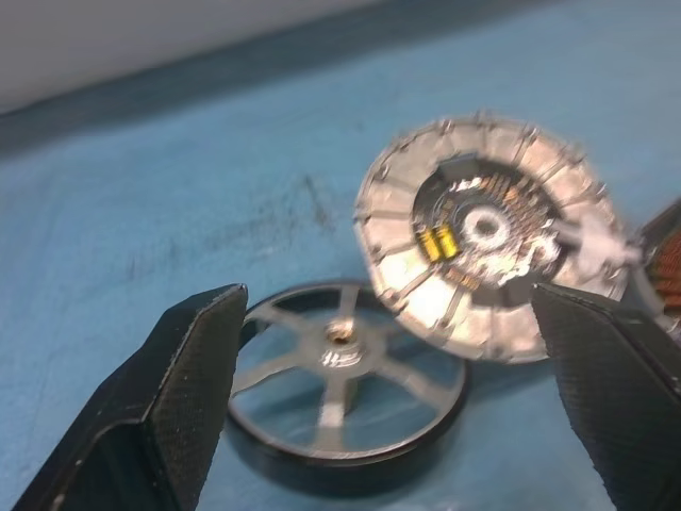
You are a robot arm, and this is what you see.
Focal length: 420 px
| farther one between the surface at <429, 138> and the surface at <592, 435> | The surface at <429, 138>. |
| farther one between the surface at <462, 371> and the surface at <599, 341> | The surface at <462, 371>. |
| farther one between the surface at <587, 340> and the surface at <499, 408> | The surface at <499, 408>. |
